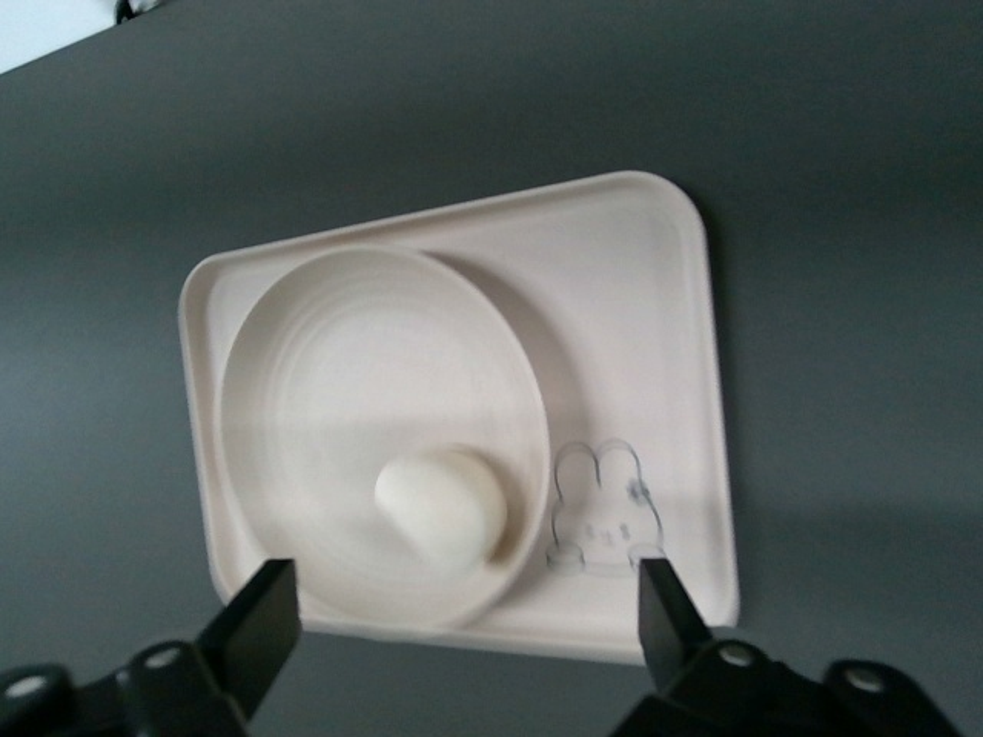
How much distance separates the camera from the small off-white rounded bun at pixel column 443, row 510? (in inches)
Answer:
10.9
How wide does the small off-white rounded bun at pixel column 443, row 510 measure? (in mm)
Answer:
53
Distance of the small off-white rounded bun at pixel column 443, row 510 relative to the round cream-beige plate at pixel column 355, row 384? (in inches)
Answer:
3.6
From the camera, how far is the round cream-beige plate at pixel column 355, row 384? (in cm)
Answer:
32.6
